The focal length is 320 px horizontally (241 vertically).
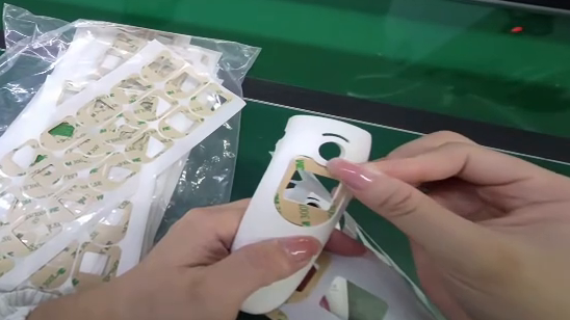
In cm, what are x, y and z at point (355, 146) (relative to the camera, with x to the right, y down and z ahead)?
(3.2, -1.1, 19.7)

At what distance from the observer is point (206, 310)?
0.16m

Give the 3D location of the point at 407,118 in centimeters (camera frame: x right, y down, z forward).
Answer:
(11.7, -6.2, 42.5)

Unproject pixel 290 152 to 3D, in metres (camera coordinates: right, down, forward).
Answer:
(0.002, -0.005, 0.186)

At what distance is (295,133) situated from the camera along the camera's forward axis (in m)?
0.19

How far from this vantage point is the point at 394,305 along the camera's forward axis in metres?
0.21

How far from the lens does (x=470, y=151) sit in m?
0.19

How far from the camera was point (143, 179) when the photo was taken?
255mm

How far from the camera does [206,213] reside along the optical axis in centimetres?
18.6

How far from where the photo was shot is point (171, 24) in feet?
3.21

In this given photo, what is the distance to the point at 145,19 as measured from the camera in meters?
0.90

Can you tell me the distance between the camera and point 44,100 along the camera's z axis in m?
0.23
